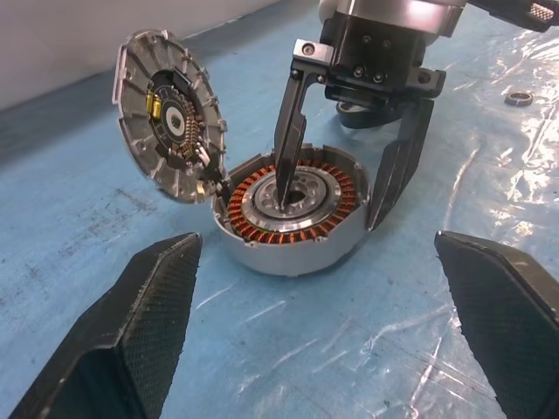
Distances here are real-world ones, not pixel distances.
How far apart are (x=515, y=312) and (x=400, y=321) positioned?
0.320 feet

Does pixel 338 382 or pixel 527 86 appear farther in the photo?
pixel 527 86

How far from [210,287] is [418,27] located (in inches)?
6.63

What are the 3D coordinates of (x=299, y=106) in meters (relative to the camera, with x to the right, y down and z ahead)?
(0.010, -0.059, 0.189)

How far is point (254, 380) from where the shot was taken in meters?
0.156

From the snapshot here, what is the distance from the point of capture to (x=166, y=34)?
0.580ft

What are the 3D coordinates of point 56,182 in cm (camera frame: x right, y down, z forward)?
(-21.9, -3.1, 33.2)

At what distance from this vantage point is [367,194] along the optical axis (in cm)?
18.9

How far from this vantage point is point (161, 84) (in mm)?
179

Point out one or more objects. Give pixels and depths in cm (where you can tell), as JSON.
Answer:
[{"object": "lid", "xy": [170, 113], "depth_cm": 18.5}, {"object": "motor housing", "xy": [293, 209], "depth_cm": 19.4}, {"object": "small dark ring", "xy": [518, 98]}]

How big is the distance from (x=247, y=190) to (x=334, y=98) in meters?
0.075

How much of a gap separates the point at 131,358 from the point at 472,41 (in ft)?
1.572

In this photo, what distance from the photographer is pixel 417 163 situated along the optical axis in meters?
0.186

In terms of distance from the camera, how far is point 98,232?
0.260m

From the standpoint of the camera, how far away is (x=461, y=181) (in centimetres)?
22.5

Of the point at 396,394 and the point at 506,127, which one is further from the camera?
the point at 506,127

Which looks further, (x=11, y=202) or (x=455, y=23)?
(x=11, y=202)

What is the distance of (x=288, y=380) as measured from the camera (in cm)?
15.3
